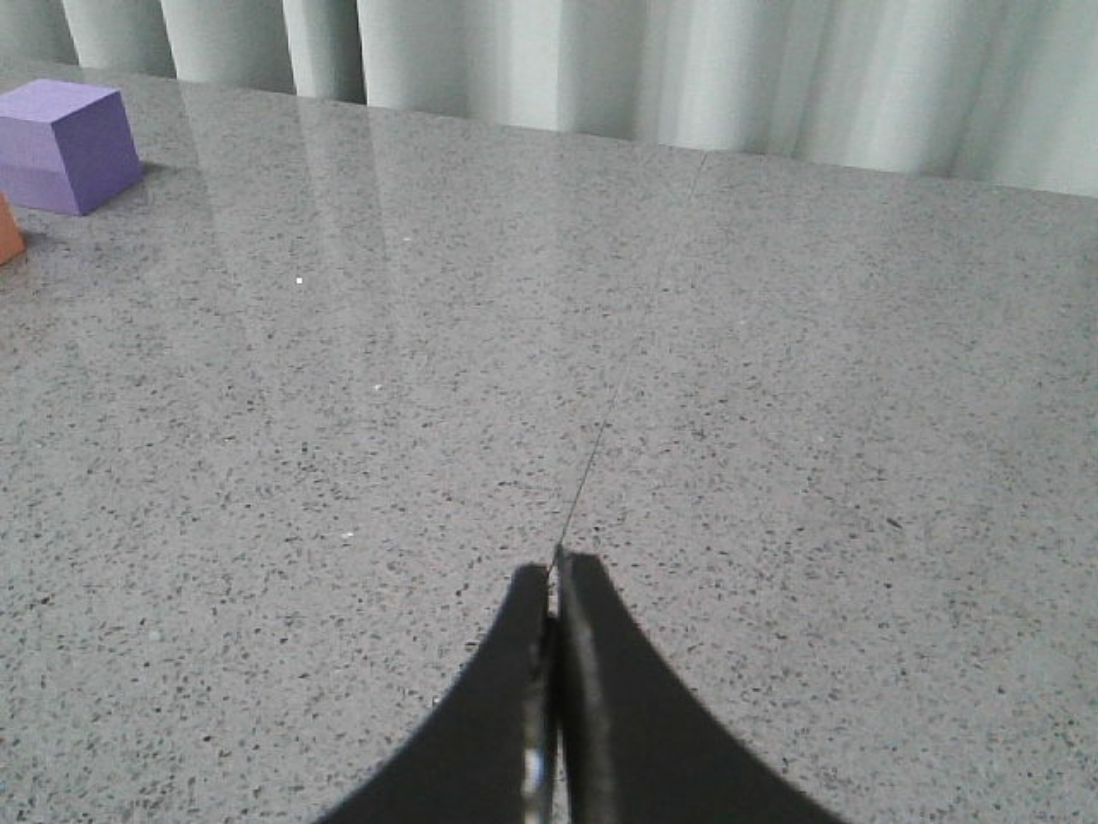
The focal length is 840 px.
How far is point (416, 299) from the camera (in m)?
0.460
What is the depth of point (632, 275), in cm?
48.5
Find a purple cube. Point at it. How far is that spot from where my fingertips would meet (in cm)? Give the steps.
Where the fingertips would meet: pixel (565, 624), depth ~ 11.7 cm
Purple cube: pixel (66, 141), depth ~ 50.2 cm
Ahead = object depth - fingertip depth = 50.2 - 11.7 = 38.5 cm
Right of the fingertips ~ -28.4 cm
Down from the fingertips ~ -17.9 cm
Total distance = sqrt(ahead**2 + right**2 + down**2) = sqrt(38.5**2 + (-28.4)**2 + (-17.9)**2) = 51.1 cm
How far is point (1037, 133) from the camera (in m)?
0.603
